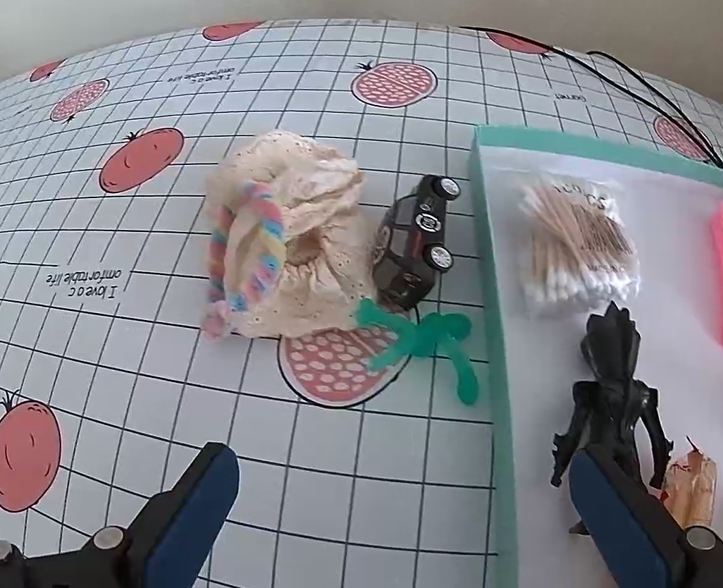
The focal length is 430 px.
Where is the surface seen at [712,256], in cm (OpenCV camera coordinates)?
(22.9, -3.0, 21.6)

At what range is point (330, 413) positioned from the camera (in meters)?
0.185

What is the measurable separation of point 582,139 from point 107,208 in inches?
12.29

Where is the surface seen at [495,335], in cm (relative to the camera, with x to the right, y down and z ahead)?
(5.7, 1.8, 17.8)

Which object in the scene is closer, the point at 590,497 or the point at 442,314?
the point at 590,497

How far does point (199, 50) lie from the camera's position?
1.191 ft

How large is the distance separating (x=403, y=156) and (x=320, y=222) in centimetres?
9.8

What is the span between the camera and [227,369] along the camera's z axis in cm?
19.7

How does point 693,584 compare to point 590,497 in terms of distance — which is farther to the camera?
point 590,497

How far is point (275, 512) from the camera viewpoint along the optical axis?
0.537 feet

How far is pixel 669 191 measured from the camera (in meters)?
0.242

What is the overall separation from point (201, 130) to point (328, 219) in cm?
16.1

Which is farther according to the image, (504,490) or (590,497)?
(504,490)

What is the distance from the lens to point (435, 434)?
7.00 inches

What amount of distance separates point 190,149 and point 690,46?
0.539 meters

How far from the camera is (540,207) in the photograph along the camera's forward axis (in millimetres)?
199

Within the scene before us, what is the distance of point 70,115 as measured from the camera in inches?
13.09
